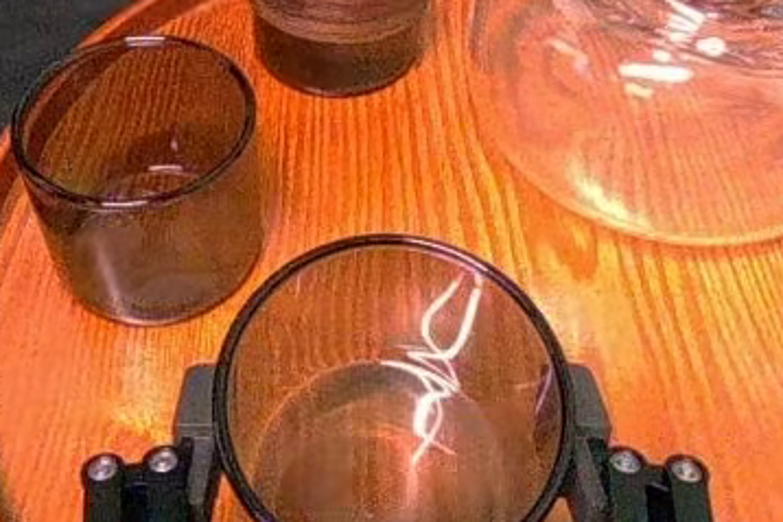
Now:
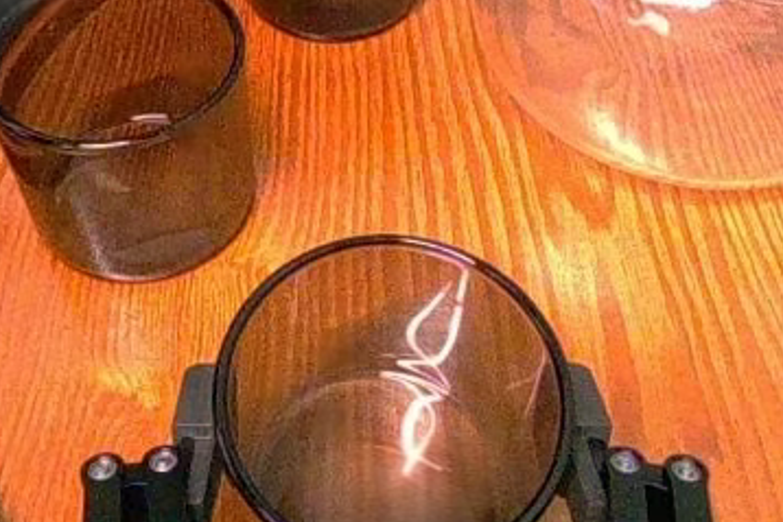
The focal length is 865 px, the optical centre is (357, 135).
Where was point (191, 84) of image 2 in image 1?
[202, 137]
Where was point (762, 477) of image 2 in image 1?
[730, 518]
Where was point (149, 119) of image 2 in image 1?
[163, 169]
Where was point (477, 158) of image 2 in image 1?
[470, 211]
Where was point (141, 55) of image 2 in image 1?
[157, 111]
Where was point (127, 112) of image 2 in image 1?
[143, 163]
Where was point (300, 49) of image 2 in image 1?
[306, 103]
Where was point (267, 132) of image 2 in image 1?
[274, 183]
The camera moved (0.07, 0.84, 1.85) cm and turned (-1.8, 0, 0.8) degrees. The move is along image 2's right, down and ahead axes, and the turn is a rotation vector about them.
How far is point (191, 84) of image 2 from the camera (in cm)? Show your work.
Match in image 1: (202, 137)
Lens distortion: small
With the camera's turn undone = (202, 137) rotated by (1.8, 0, -0.8) degrees = (202, 112)
Shift in y = 112 − 84 = 28 px
Pixels from centre = 112 − 135 = -23 px
Depth = (focal length × move down − pixels from centre × move ahead) ÷ shift = (865 × 0.84 − (-23) × 1.85) ÷ 28 = (726.6 − (-42.55)) ÷ 28 = 769.15 ÷ 28 = 27.5 cm
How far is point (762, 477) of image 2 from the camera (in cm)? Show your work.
Match in image 1: (730, 518)
Lens distortion: small
With the camera's turn undone = (730, 518) rotated by (1.8, 0, -0.8) degrees = (730, 481)
Shift in x = 730 − 762 = -32 px
Pixels from centre = 730 − 357 = 373 px
Depth = (focal length × move right − pixels from centre × move ahead) ÷ shift = (865 × 0.07 − 373 × 1.85) ÷ (-32) = (60.55 − 690.05) ÷ (-32) = -629.5 ÷ (-32) = 19.7 cm
